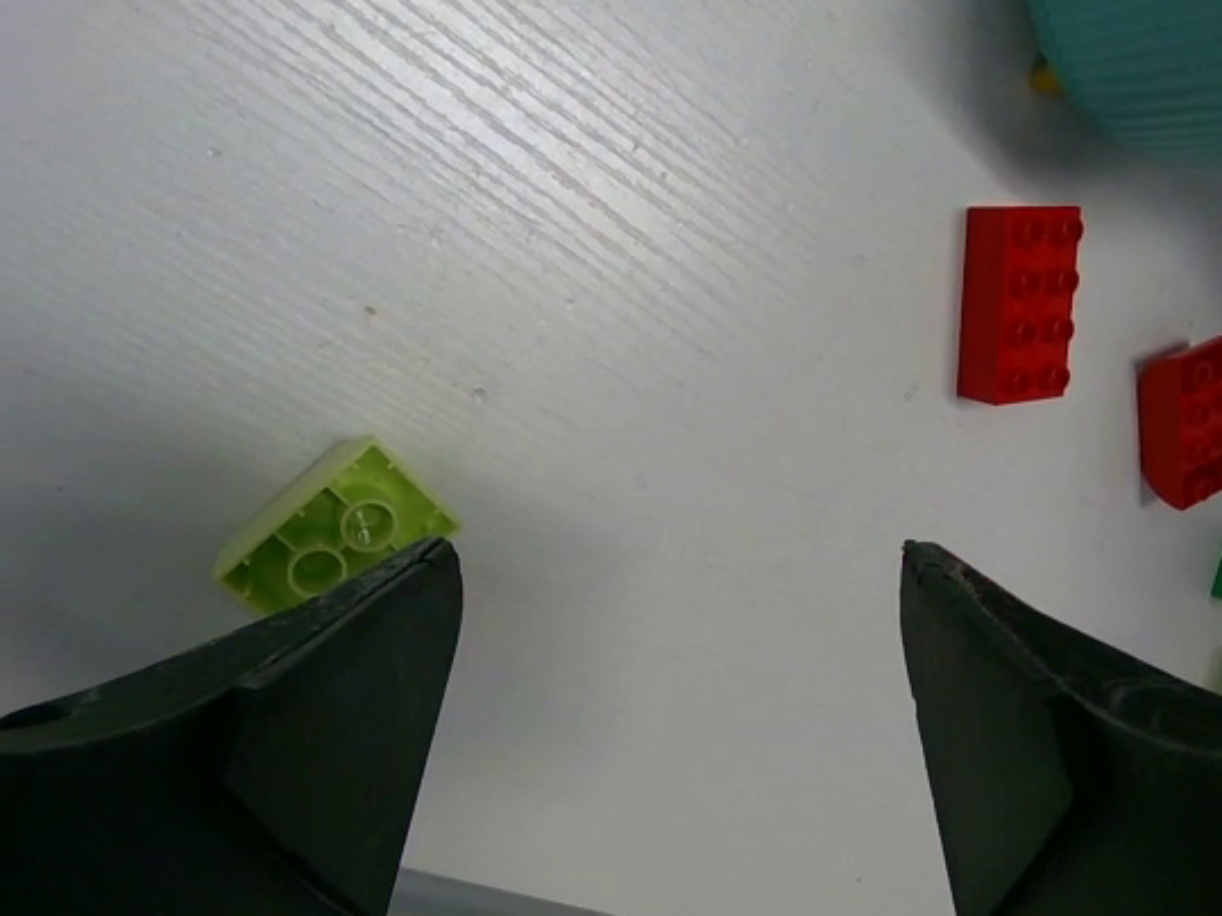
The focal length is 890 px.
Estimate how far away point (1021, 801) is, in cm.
9.0
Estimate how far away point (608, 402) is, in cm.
25.2
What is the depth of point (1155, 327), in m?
0.343
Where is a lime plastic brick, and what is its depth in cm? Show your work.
Location: (336, 522)
Edges: (215, 571), (413, 481)
Apparent span = √((413 − 215)² + (571 − 481)²) = 217 px
Actual span ≈ 4.7 cm
Depth = focal length × actual span ÷ apparent span = 890 × 4.7 ÷ 217 = 19.3 cm
